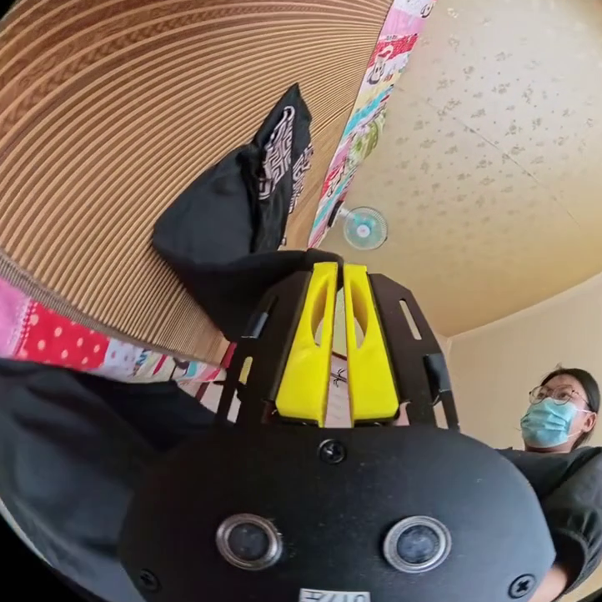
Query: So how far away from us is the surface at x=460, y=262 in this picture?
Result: The camera is 2024 millimeters from the surface at x=460, y=262.
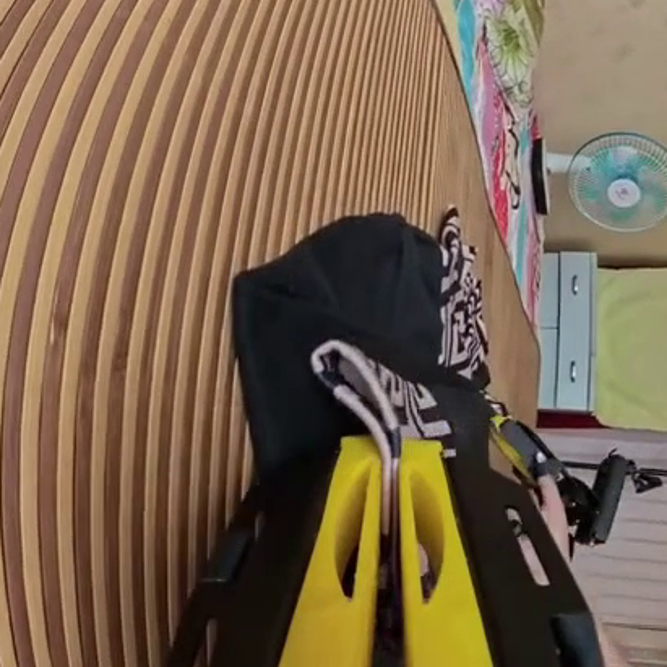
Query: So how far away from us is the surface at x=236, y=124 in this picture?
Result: The camera is 161 millimeters from the surface at x=236, y=124.
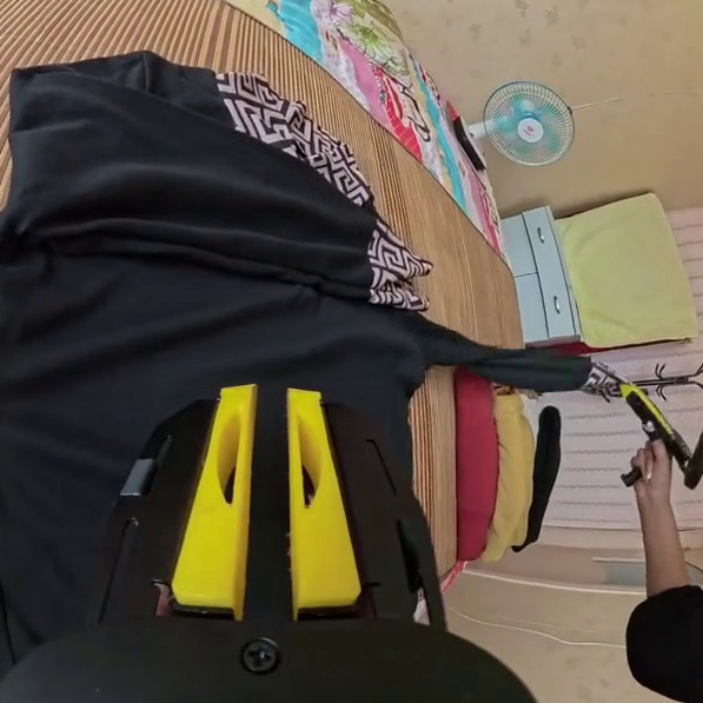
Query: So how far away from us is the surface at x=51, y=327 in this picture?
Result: The camera is 138 millimeters from the surface at x=51, y=327.
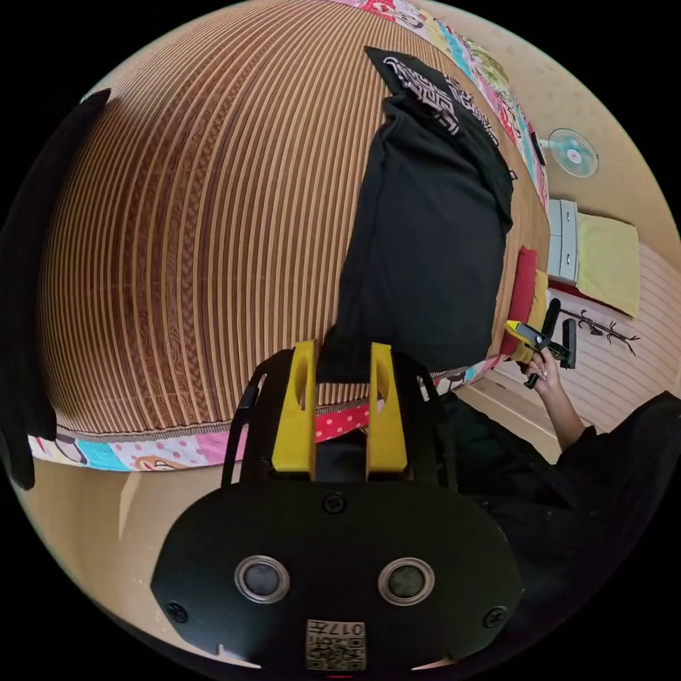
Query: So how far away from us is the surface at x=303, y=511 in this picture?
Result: The camera is 44 millimeters from the surface at x=303, y=511.
